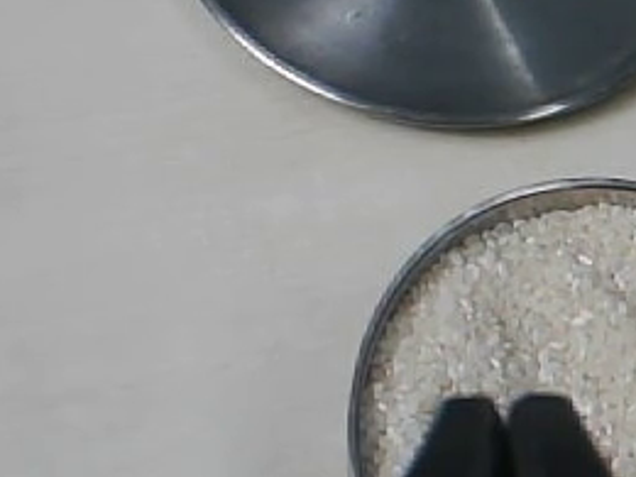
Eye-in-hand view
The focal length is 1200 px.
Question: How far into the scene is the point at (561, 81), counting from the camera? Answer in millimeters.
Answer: 408 mm

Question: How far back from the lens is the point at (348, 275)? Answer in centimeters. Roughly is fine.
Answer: 38 cm

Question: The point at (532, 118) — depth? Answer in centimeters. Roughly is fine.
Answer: 40 cm

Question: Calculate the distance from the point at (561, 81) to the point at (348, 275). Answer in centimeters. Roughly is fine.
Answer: 10 cm

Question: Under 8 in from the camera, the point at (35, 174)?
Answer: no

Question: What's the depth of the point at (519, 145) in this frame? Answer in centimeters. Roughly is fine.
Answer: 40 cm

